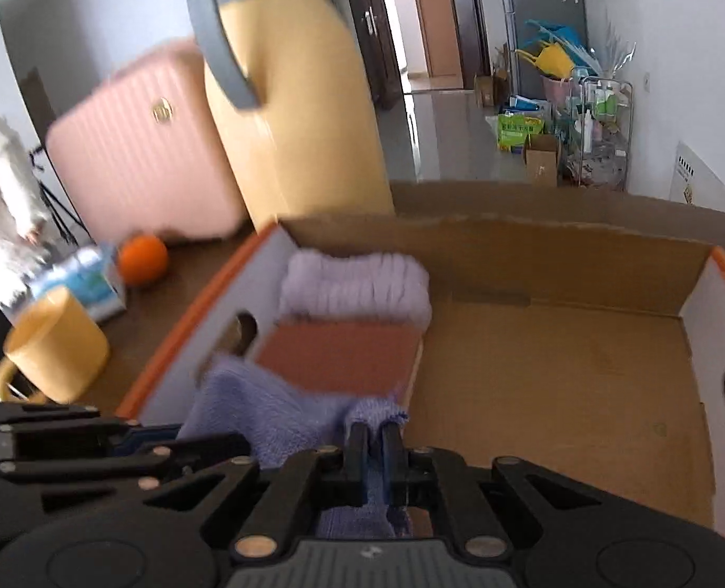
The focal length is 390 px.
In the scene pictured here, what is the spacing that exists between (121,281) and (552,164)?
6.110ft

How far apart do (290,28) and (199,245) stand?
30.5 centimetres

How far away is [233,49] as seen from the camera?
223 mm

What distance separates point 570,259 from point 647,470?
145mm

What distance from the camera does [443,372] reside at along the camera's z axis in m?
0.24

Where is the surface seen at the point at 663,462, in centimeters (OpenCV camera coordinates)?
(16.8, 8.8, 15.4)

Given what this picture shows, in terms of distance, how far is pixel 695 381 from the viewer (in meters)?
0.18

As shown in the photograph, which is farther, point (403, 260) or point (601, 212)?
point (601, 212)

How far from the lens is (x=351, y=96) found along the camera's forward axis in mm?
280

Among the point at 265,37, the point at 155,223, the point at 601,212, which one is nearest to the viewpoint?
the point at 265,37

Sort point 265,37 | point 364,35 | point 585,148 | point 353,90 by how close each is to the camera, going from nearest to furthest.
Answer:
point 265,37 < point 353,90 < point 585,148 < point 364,35

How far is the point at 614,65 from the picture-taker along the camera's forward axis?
4.752 ft

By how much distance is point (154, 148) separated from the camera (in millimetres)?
361

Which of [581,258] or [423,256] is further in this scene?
[423,256]

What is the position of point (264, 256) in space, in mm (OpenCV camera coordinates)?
(-71, -28, 278)

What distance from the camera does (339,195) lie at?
0.32 m

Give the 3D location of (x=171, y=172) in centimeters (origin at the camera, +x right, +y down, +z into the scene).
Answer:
(-20.8, -13.8, 38.0)

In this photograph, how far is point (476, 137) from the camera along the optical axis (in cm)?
271.1

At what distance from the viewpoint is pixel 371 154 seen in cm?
32.0

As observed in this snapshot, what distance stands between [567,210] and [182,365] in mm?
373

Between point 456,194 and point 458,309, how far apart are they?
7.38 inches

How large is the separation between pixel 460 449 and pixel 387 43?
14.444ft

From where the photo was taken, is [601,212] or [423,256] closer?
[423,256]
